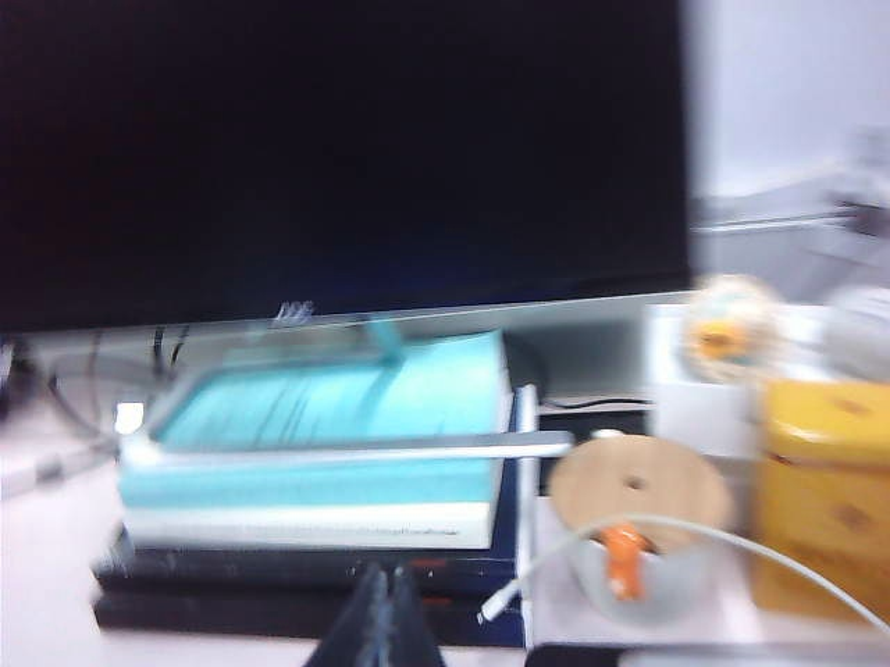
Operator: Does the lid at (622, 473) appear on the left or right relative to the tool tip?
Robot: right
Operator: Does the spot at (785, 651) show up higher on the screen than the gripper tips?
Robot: no
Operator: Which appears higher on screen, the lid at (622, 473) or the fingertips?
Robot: the lid at (622, 473)
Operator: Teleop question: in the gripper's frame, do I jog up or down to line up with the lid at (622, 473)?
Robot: down
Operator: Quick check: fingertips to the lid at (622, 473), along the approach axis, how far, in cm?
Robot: 23.0
